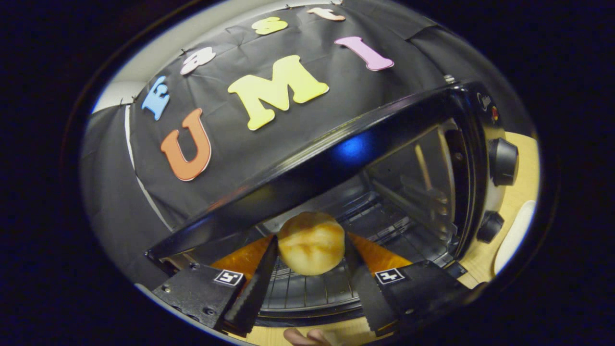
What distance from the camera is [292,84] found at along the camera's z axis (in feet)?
1.650

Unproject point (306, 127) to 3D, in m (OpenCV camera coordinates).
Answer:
(-0.008, -0.199, 0.532)

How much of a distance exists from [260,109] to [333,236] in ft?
1.844

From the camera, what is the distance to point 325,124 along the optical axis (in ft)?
1.735

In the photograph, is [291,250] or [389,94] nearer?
[291,250]

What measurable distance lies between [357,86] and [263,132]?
430 millimetres

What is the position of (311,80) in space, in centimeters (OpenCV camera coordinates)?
(1.2, -43.3, 49.8)

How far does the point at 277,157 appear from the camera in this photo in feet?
1.804

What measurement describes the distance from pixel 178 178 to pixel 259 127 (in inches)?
19.68

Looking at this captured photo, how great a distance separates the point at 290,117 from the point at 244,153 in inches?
9.10

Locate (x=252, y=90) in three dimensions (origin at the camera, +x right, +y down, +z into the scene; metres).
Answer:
(-0.226, -0.392, 0.501)

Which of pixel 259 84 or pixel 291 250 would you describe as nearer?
pixel 291 250

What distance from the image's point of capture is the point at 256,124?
0.526m

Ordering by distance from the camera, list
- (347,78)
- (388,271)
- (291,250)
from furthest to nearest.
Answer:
(347,78) > (291,250) > (388,271)

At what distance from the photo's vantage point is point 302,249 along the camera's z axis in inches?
4.69

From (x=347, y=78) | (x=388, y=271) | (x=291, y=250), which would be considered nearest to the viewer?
(x=388, y=271)

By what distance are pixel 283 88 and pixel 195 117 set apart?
424 mm

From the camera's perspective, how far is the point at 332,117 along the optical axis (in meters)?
0.523

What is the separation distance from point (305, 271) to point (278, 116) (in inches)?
21.71

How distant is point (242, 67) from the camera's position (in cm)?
47.0

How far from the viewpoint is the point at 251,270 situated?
0.078 m

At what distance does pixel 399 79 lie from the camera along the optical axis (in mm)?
470

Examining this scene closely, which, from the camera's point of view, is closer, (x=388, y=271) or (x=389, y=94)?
(x=388, y=271)
